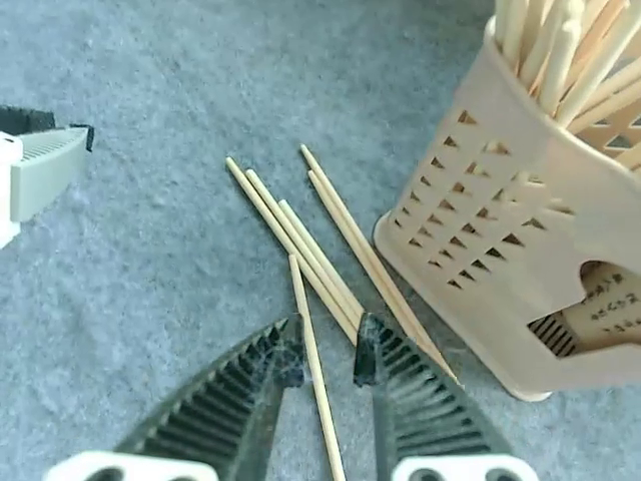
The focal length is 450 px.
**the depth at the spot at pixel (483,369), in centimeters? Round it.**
27 cm

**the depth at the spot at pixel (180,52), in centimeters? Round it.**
32 cm

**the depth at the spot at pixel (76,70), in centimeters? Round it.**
30 cm

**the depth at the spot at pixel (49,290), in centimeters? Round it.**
24 cm

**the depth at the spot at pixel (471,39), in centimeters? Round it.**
38 cm

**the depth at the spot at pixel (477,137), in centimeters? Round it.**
17 cm

